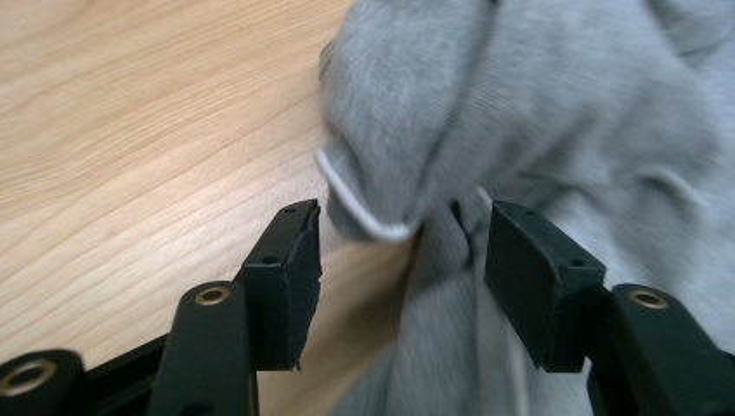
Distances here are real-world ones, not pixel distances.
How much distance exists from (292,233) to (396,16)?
0.342 ft

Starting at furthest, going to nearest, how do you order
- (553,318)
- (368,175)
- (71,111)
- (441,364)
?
1. (71,111)
2. (368,175)
3. (441,364)
4. (553,318)

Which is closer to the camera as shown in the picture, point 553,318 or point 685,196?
point 553,318

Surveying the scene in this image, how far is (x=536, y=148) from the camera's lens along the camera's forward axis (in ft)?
0.447

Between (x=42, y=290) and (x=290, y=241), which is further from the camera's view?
(x=42, y=290)

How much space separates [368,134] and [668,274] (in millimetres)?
110

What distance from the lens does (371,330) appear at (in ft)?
0.430

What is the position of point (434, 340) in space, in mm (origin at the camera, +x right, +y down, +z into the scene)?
(19, 37, 105)

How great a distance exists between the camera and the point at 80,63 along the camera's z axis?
0.527 feet

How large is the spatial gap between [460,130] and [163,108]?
0.121 meters

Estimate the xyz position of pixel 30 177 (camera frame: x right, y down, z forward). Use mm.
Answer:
(-127, -11, 141)

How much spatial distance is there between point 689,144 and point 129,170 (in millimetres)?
209

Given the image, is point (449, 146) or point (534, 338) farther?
point (449, 146)

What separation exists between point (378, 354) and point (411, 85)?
3.72 inches

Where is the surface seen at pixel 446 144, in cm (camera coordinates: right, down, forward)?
(2.9, -2.2, 13.3)

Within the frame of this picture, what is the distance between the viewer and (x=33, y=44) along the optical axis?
0.532ft

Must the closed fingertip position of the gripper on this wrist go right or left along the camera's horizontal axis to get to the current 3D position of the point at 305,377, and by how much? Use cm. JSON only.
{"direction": "left", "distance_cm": 3.1}

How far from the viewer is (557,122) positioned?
0.441ft

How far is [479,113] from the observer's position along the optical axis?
130 mm

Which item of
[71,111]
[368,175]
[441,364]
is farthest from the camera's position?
[71,111]

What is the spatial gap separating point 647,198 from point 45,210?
0.221 meters

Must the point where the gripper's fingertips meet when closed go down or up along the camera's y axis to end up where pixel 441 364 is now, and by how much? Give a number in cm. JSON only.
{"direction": "down", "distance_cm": 3.6}

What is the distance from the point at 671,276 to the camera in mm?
123

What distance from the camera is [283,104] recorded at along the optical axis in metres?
0.161

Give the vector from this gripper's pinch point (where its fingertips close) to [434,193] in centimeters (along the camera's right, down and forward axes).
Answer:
(1.2, -1.1, 1.2)

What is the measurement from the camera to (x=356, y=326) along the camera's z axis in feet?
0.430

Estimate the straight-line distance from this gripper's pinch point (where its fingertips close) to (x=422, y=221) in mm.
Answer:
20
